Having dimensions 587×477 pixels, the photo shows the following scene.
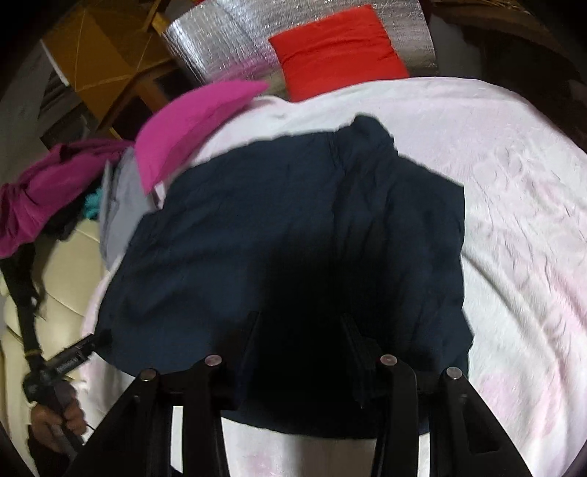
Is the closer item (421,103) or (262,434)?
(262,434)

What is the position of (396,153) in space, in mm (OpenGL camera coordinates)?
(98, 102, -190)

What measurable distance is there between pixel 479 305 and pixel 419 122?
29.4 cm

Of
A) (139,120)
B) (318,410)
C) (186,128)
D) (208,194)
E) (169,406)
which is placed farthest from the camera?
(139,120)

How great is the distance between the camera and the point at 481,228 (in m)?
0.152

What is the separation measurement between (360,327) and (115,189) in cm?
82.6

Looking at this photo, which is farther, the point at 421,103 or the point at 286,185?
the point at 421,103

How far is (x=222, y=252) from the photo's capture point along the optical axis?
7.33 inches

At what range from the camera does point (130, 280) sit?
238 mm

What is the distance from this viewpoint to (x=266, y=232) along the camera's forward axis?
7.34 inches

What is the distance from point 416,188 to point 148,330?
10.41 inches

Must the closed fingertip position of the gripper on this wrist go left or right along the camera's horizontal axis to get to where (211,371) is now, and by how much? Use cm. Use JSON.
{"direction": "left", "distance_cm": 3.1}

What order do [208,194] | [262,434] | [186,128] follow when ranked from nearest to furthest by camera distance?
1. [262,434]
2. [208,194]
3. [186,128]

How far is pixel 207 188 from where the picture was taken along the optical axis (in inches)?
10.05

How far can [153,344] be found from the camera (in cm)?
15.6

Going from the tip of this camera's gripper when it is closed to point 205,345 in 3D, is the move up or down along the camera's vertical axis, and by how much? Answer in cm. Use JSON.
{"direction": "down", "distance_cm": 2.7}

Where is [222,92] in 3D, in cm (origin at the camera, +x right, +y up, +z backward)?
(-17.7, 39.3, -41.4)

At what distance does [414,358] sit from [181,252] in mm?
217

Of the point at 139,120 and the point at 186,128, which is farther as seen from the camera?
the point at 139,120

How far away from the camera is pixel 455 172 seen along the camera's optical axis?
19.6cm

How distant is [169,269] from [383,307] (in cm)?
19.1

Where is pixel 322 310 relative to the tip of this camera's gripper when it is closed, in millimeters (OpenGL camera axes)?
(15, 3, -8)

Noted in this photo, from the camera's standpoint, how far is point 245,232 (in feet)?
0.634

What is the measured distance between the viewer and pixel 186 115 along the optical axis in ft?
1.340

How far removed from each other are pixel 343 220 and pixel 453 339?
0.114 metres

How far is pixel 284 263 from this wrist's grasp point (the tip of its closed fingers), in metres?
0.047

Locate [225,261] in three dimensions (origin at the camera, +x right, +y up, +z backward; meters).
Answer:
(-0.059, -0.004, -0.179)
